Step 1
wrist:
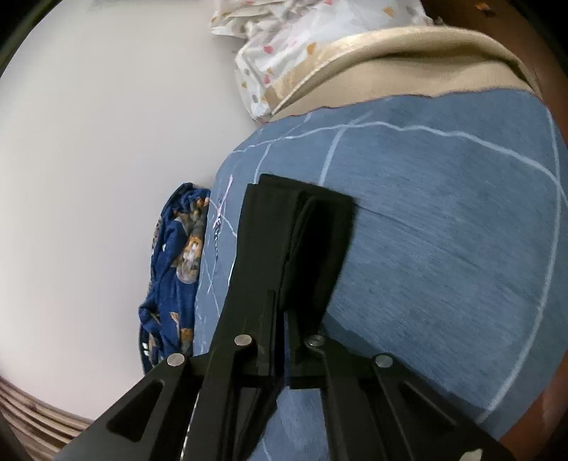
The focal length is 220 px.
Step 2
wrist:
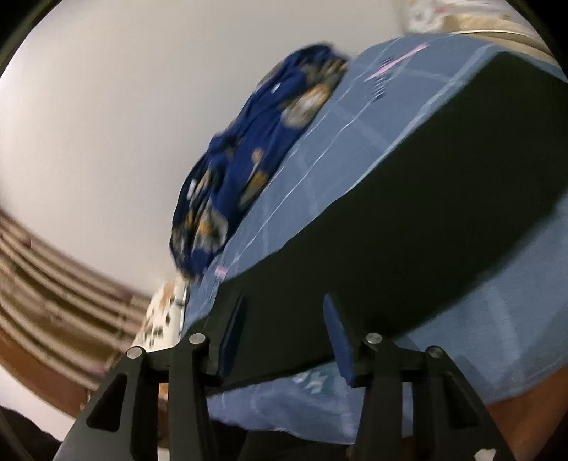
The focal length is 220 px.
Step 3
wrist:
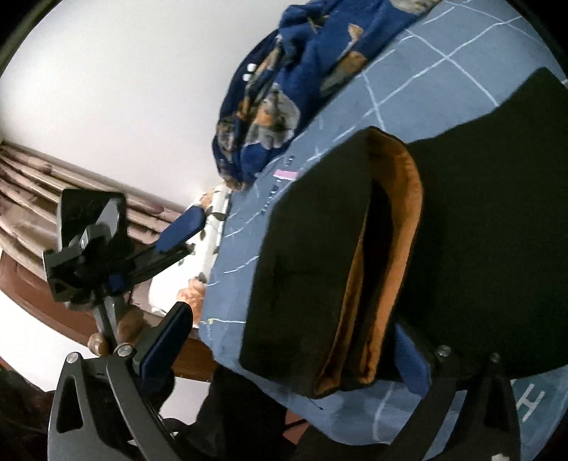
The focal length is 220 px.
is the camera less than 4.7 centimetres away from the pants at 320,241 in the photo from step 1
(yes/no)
no

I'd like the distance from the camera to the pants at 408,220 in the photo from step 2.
about 16 centimetres

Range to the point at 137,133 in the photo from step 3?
about 71 centimetres

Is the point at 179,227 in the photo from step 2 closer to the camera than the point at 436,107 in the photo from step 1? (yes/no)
no

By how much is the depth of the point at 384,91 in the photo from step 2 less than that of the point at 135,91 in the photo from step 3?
28 centimetres

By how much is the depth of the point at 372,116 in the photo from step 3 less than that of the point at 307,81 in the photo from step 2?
21 centimetres

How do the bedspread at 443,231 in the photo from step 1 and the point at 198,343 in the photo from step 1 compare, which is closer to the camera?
the bedspread at 443,231 in the photo from step 1

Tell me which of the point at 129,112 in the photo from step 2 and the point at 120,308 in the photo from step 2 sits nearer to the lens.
the point at 129,112 in the photo from step 2

